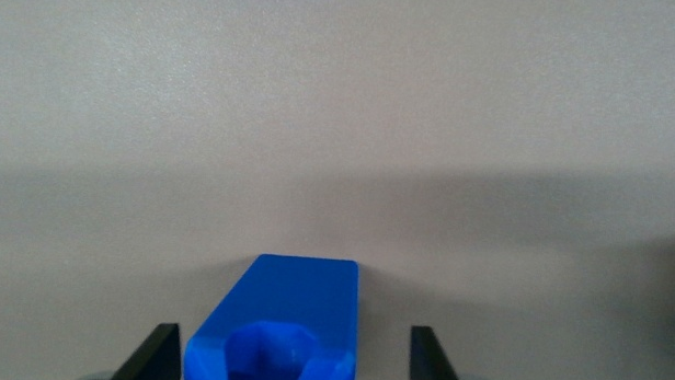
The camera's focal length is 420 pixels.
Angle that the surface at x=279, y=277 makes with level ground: 89°
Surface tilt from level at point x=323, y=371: 44°
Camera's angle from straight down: 9°
